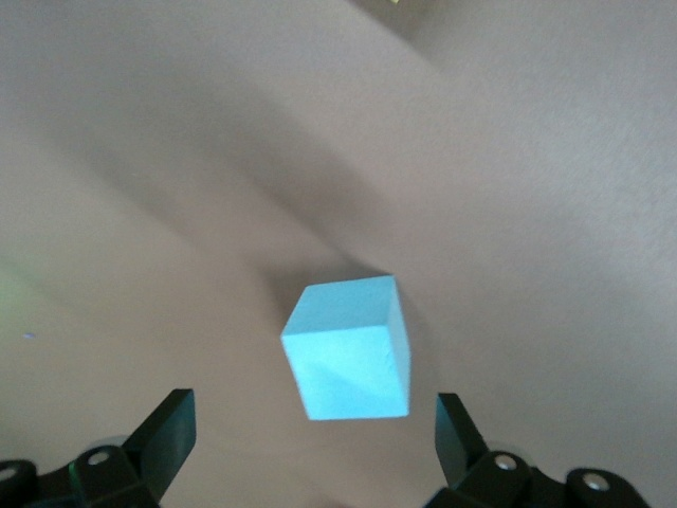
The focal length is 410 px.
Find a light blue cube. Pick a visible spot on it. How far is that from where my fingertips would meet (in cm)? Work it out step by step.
Where the fingertips would meet: pixel (316, 413), depth ≈ 16.4 cm
Light blue cube: pixel (349, 349), depth ≈ 21.6 cm
Ahead = object depth - fingertip depth = 21.6 - 16.4 = 5.2 cm
Right of the fingertips ≈ 1.4 cm
Down from the fingertips ≈ -1.4 cm
Total distance = √(ahead² + right² + down²) = √(5.2² + 1.4² + (-1.4)²) = 5.6 cm
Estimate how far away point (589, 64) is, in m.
0.195
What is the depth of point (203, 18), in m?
0.216
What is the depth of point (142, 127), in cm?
24.6
